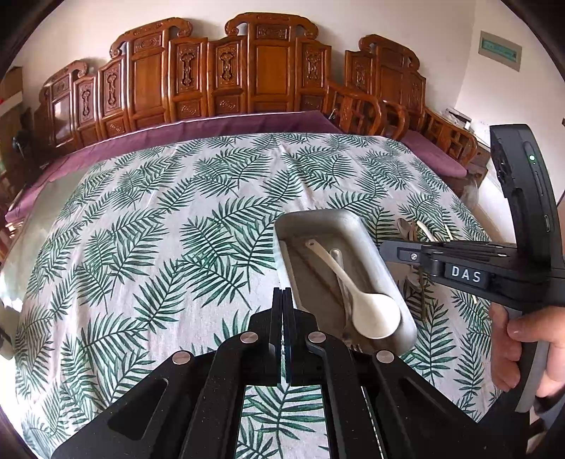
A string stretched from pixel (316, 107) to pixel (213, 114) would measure 0.596 m.
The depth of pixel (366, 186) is 0.442 m.
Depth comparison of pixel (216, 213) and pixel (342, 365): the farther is pixel (216, 213).
